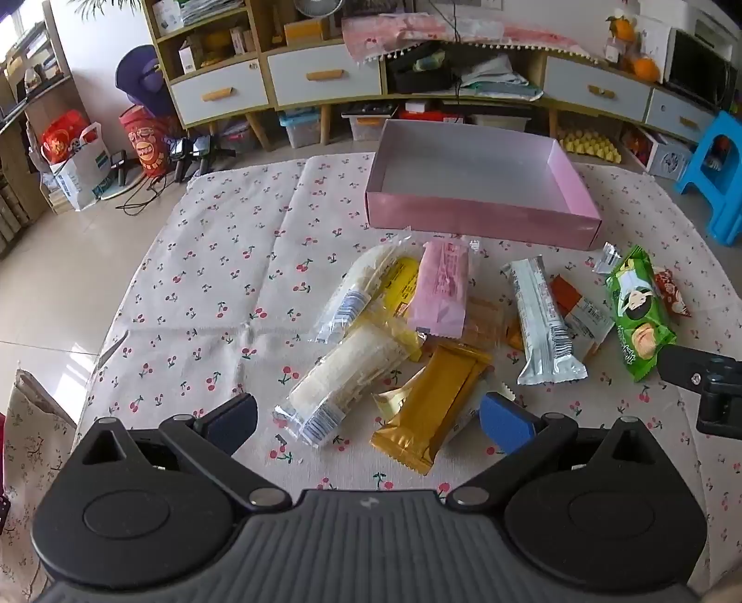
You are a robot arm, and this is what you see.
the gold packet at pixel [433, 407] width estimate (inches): 1.4
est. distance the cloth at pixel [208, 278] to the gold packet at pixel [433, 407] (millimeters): 271
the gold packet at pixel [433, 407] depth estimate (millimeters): 208
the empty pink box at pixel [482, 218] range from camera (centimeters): 31.8
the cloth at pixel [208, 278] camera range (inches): 13.6
